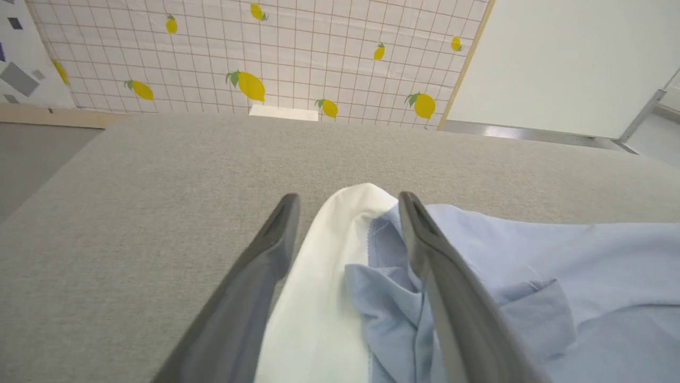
Operator: In this image, which is closer: the lemon-patterned grid wall at pixel [254, 52] or the spot at pixel [349, 297]?
Robot: the spot at pixel [349, 297]
Operator: Which one is less deep in the scene, the spot at pixel [233, 277] or the white fabric at pixel [319, 277]?
Robot: the spot at pixel [233, 277]
Operator: How far does the spot at pixel [286, 302] lie from the point of view of this shot? No need to be exact.
Robot: 7 in
Operator: Say which is more distant from the camera: the spot at pixel [55, 241] or the spot at pixel [562, 187].
Robot: the spot at pixel [562, 187]
